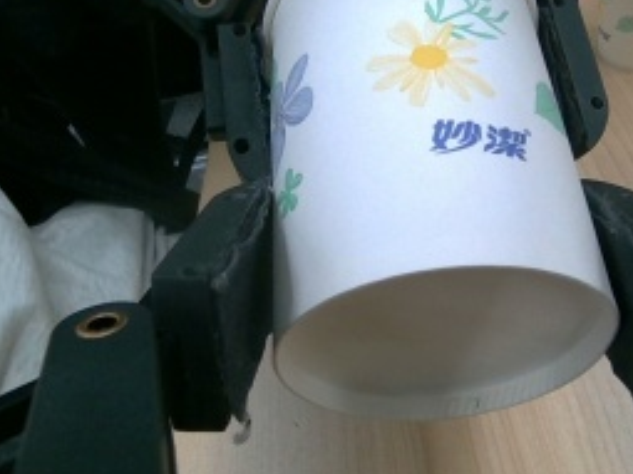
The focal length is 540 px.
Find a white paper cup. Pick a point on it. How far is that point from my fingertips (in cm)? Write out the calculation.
Where the fingertips would meet: pixel (423, 222), depth ≈ 11.2 cm
White paper cup: pixel (445, 308), depth ≈ 7.2 cm
Ahead = object depth - fingertip depth = 7.2 - 11.2 = -4.0 cm
Right of the fingertips ≈ 0.0 cm
Down from the fingertips ≈ 0.9 cm
Distance = √(ahead² + right² + down²) = √((-4.0)² + 0.0² + 0.9²) = 4.1 cm
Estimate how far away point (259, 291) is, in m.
0.079
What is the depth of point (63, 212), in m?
0.325
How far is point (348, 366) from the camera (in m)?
0.083
